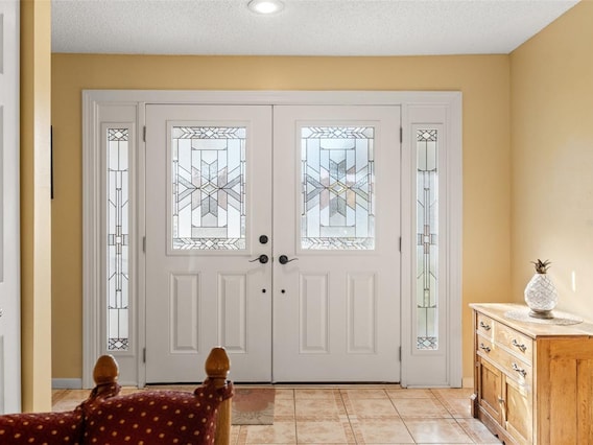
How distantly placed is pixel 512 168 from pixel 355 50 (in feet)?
4.68

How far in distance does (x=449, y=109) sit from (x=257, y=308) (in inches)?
80.3

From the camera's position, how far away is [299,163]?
3995 millimetres

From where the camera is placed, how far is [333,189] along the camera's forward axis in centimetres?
401

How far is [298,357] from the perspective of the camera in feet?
13.2

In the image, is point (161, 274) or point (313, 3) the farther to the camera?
point (161, 274)

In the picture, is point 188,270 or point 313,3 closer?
point 313,3

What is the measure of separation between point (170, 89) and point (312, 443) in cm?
261

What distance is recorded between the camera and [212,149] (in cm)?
399

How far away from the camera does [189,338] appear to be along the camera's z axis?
4003 mm

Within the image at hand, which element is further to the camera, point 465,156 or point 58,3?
point 465,156

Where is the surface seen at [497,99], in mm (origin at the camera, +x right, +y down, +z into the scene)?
(1477, -902, 4004)

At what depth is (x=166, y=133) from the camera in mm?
3966

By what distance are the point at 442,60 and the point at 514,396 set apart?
2.40 metres

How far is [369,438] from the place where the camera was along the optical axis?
3.10 metres

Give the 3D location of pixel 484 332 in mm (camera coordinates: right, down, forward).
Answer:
(1137, 665, 3287)

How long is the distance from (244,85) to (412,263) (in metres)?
1.81

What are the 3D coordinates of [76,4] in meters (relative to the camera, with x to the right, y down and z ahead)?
(-1.25, -1.24, 3.07)

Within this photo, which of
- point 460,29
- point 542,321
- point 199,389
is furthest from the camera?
point 460,29

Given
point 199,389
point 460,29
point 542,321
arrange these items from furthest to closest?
point 460,29, point 542,321, point 199,389

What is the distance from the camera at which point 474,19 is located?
3.31m

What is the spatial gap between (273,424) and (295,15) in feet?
8.10

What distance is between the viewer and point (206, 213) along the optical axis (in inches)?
157
